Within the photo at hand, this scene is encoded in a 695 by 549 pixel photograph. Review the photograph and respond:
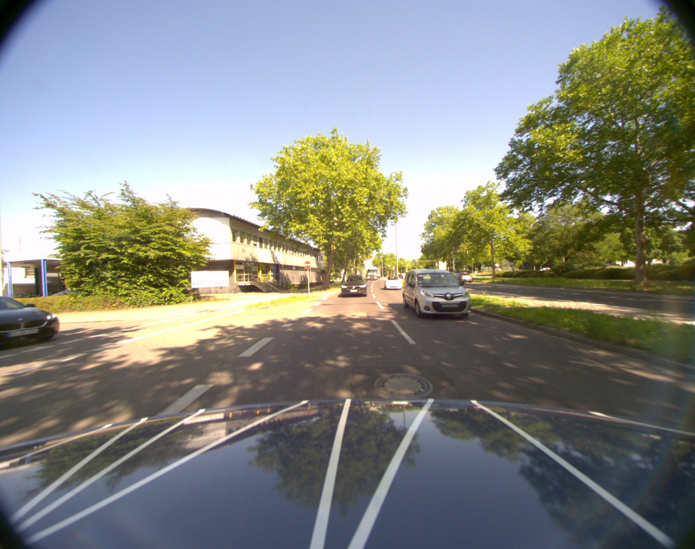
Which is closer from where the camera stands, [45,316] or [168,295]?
[45,316]

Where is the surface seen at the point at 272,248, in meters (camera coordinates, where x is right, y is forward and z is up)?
(-11.64, 37.29, 4.34)

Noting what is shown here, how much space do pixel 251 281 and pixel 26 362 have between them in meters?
27.5

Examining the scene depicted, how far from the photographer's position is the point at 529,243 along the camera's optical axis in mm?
34722

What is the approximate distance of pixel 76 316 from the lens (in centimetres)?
1401

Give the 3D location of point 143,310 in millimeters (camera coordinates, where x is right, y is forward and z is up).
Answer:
(-13141, 15602, -2110)

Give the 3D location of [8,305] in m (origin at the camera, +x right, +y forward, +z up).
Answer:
(-10.16, 7.28, -0.84)

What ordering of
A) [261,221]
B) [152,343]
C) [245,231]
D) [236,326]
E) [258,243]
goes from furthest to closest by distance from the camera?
[258,243] > [245,231] > [261,221] > [236,326] > [152,343]

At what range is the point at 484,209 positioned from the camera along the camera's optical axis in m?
34.7

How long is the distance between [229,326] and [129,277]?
12560mm

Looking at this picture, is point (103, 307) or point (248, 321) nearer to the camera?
point (248, 321)

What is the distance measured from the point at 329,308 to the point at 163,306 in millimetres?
12571

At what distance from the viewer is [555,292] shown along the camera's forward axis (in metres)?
14.8

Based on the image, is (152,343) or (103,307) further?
(103,307)

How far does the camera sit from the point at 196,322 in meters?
10.0

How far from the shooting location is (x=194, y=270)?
19.3m

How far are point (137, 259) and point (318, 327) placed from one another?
15640mm

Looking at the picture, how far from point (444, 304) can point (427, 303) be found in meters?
0.71

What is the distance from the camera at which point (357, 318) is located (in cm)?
988

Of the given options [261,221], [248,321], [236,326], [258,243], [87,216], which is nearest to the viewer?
[236,326]

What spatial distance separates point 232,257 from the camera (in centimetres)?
2711

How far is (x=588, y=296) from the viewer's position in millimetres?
12267

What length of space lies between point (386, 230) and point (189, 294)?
21.0 metres
